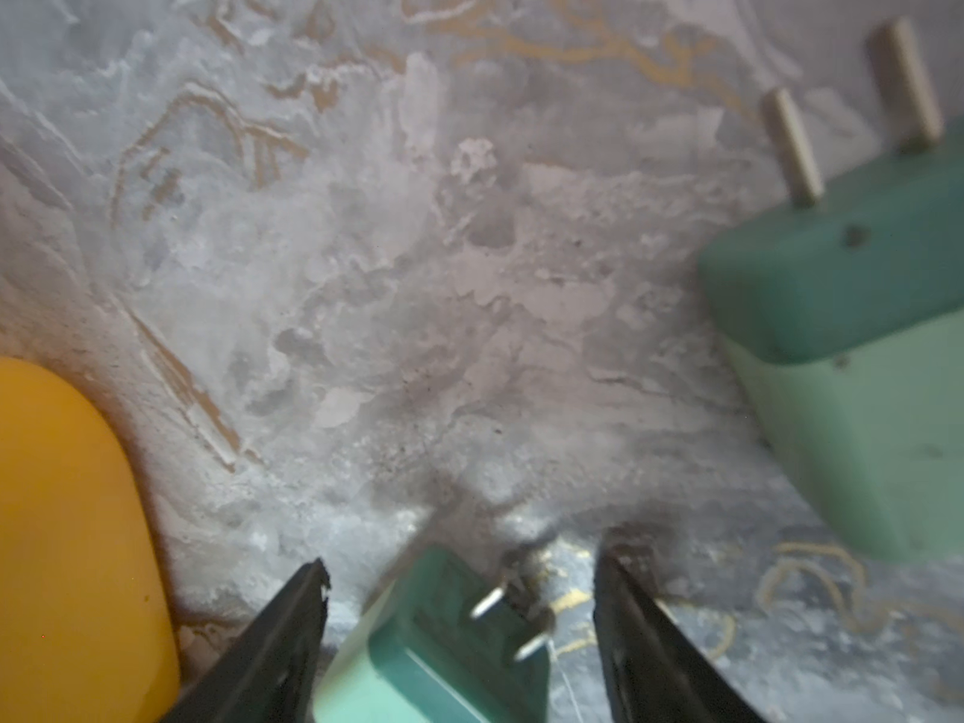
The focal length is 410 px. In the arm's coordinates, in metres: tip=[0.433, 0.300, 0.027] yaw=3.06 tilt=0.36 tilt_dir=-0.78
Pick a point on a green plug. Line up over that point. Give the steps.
Green plug: pixel (434, 650)
Spot straight below the gripper: (468, 587)
Error right in the image ≈ -0.002 m
Error up in the image ≈ -0.001 m
Image right, in the arm's axes = (cos(yaw), sin(yaw)) = (cos(3.06), sin(3.06)) = (-0.997, 0.082)
Image up, in the arm's axes = (-sin(yaw), cos(yaw)) = (-0.082, -0.997)
Move = error right * image right + error up * image up = -0.002 * (-0.997, 0.082) + (-0.001) * (-0.082, -0.997) = (0.002, 0.001) m
Target = tip + move = (0.433, 0.300) + (0.002, 0.001) = (0.435, 0.301) m
Length of the move = sqrt(0.002^2 + 0.001^2) = 0.002 m
Lined up before moving (within 0.02 m)? 0.002 < 0.02, so yes
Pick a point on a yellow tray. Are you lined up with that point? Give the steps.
Yellow tray: pixel (13, 531)
Spot straight below the gripper: (468, 587)
Error right in the image ≈ -0.102 m
Error up in the image ≈ 0.011 m
Image right, in the arm's axes = (cos(yaw), sin(yaw)) = (cos(3.06), sin(3.06)) = (-0.997, 0.082)
Image up, in the arm's axes = (-sin(yaw), cos(yaw)) = (-0.082, -0.997)
Move = error right * image right + error up * image up = -0.102 * (-0.997, 0.082) + 0.011 * (-0.082, -0.997) = (0.101, -0.019) m
Target = tip + move = (0.433, 0.300) + (0.101, -0.019) = (0.534, 0.281) m
Length of the move = sqrt(0.101^2 + (-0.019)^2) = 0.103 m
Lined up (within 0.02 m)? 0.103 >= 0.02, so no
